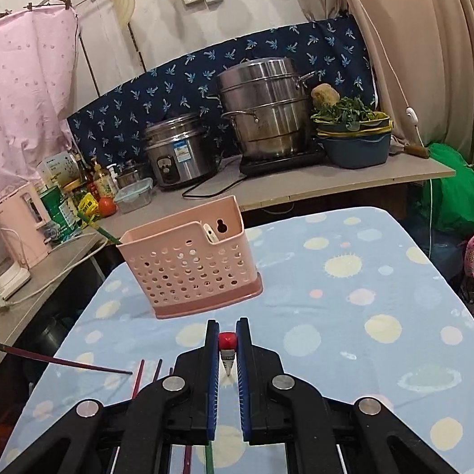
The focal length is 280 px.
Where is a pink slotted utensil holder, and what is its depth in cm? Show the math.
Location: (187, 273)
Opposite edges: (174, 214), (205, 311)
Span in pixels = sqrt((205 - 174)^2 + (311 - 214)^2) = 102 px
True span ≈ 15.8 cm
Distance from the camera = focal length * true span / span in pixels = 280 * 15.8 / 102 = 43.4 cm
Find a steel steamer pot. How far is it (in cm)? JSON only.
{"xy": [265, 99], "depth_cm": 71.2}
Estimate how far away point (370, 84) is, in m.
0.824
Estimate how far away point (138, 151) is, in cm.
123.3
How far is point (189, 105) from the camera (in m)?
1.068
